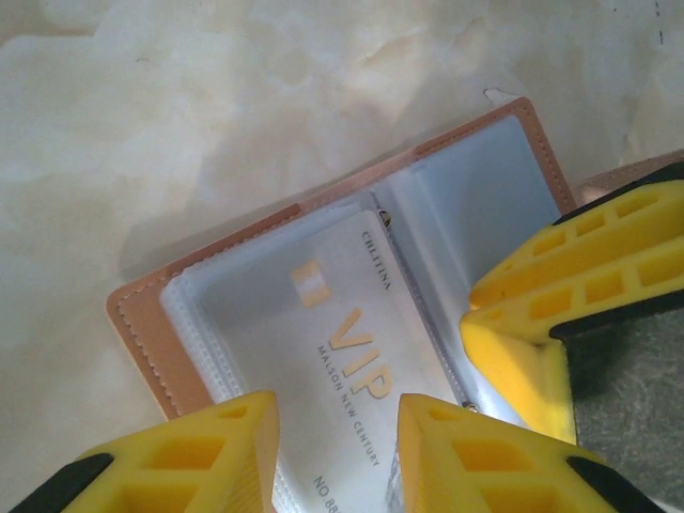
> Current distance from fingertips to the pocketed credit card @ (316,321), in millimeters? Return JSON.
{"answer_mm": 28}
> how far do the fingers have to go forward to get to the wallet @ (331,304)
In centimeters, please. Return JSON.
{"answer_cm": 3.1}
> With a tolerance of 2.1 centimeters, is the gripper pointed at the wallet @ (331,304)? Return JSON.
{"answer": true}
